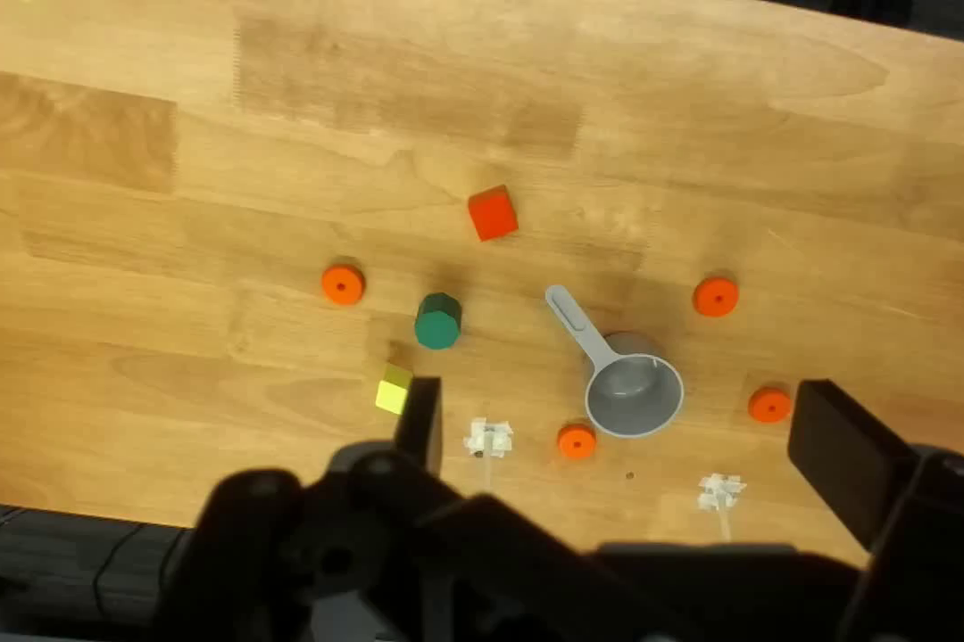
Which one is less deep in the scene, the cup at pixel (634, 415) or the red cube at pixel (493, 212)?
The red cube.

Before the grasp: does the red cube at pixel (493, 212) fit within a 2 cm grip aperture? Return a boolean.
False

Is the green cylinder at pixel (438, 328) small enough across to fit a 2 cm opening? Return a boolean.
False

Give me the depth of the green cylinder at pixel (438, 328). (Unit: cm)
55 cm.

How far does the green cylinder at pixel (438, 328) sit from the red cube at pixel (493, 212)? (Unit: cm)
11 cm.

